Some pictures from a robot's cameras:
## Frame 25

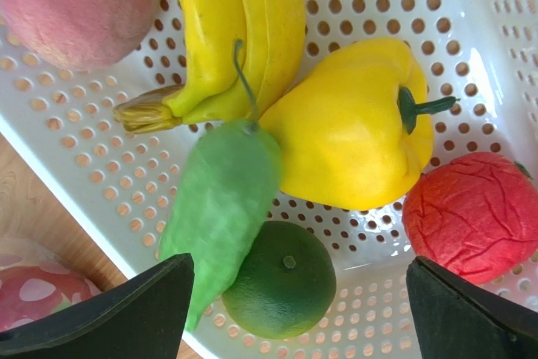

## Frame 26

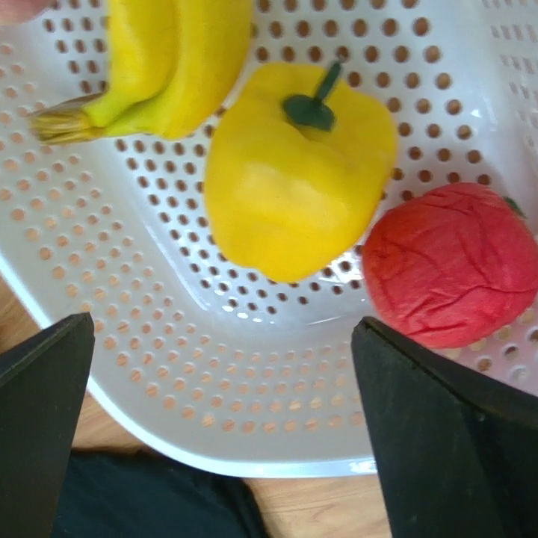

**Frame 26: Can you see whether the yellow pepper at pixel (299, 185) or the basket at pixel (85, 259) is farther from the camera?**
the basket

